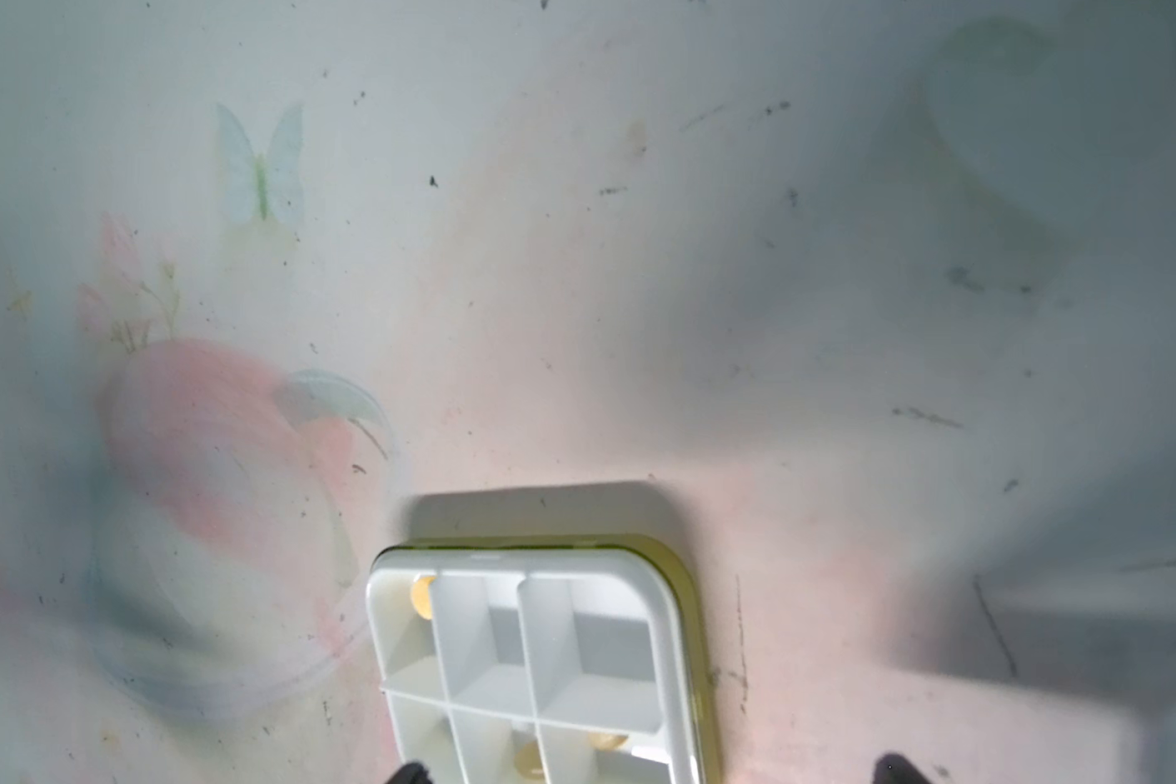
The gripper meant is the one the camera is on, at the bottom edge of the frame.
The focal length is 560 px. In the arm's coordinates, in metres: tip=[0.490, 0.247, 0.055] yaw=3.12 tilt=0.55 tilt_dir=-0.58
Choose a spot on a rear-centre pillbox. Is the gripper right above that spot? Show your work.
Rear-centre pillbox: at (541, 679)
Spot straight below the gripper: (714, 672)
Offset right in the image ≈ -0.041 m
Offset up in the image ≈ -0.008 m
Image right, in the arm's axes = (cos(yaw), sin(yaw)) = (cos(3.12), sin(3.12)) = (-1.000, 0.022)
Image up, in the arm's axes = (-sin(yaw), cos(yaw)) = (-0.022, -1.000)
Move = offset right × image right + offset up × image up = -0.041 × (-1.000, 0.022) + (-0.008) × (-0.022, -1.000) = (0.041, 0.007) m
Goal = tip + move = (0.490, 0.247) + (0.041, 0.007) = (0.531, 0.254) m
Length of the move = √(0.041² + 0.007²) = 0.042 m
Lined up (within 0.02 m)? 0.042 ≥ 0.02, so no
